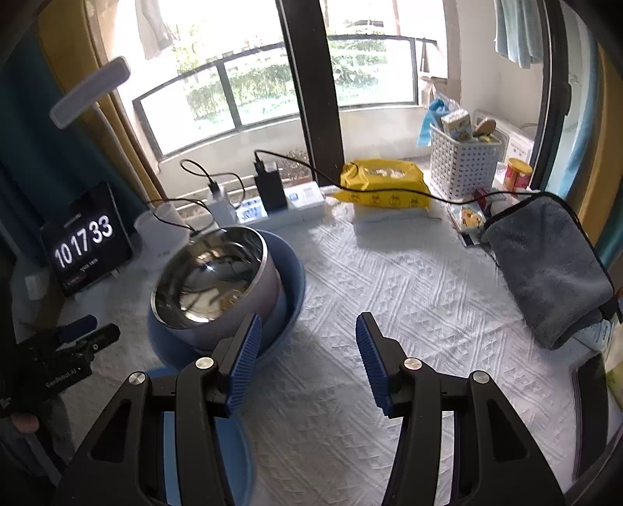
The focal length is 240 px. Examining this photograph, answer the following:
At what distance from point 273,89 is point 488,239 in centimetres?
177.0

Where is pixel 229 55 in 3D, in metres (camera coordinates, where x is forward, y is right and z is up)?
(1.188, -0.560, 1.407)

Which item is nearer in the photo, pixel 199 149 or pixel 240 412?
pixel 240 412

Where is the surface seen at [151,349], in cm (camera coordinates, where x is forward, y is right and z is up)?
(25.7, -21.5, -13.1)

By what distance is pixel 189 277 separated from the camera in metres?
0.221

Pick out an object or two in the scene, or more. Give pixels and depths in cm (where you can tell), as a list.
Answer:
- yellow pack [385, 182]: 30.9 cm
- steel bowl [210, 272]: 22.9 cm
- white basket [463, 159]: 27.6 cm
- blue plate [233, 459]
- folded grey towel [552, 265]

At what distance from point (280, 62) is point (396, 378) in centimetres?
189.4

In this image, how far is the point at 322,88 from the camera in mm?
368

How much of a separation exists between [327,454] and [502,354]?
20.3cm

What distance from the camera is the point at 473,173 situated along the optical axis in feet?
0.953

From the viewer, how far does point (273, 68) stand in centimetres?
133.7

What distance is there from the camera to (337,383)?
8.13 inches

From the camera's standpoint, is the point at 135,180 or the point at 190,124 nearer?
the point at 135,180

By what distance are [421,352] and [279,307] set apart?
14.9 centimetres

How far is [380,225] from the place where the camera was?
1.117 feet

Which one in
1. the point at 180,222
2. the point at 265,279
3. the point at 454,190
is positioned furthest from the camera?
the point at 180,222

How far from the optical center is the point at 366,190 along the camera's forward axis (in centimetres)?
31.4

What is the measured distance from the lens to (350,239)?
0.334 m
